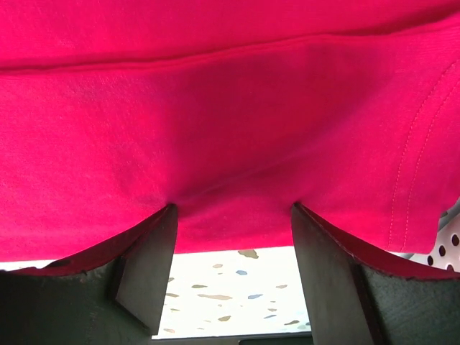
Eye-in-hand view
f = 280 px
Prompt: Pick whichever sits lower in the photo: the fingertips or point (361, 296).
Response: point (361, 296)

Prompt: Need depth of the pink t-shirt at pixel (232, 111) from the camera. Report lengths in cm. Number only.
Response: 10.7

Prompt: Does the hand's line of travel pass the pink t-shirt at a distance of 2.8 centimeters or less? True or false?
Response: false

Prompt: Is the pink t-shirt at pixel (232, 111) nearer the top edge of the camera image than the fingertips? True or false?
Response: true

